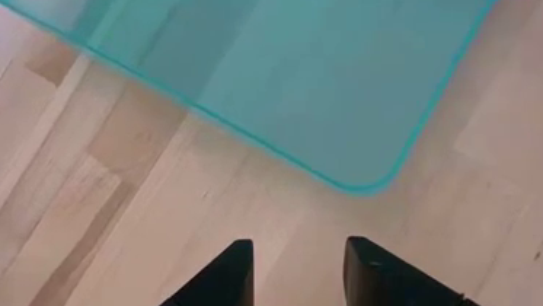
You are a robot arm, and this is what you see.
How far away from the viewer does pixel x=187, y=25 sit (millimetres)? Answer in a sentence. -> From the viewpoint of this photo, pixel x=187, y=25 is 306 millimetres away.
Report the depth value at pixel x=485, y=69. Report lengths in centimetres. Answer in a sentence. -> Measured from the camera, pixel x=485, y=69 is 26.3 centimetres away.
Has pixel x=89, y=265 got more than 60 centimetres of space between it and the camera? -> No
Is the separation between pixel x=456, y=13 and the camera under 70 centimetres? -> Yes
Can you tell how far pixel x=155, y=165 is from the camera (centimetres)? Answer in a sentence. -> The range from the camera to pixel x=155, y=165 is 28.6 centimetres.
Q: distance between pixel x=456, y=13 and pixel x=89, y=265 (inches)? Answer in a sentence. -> The estimated distance from pixel x=89, y=265 to pixel x=456, y=13 is 10.2 inches.
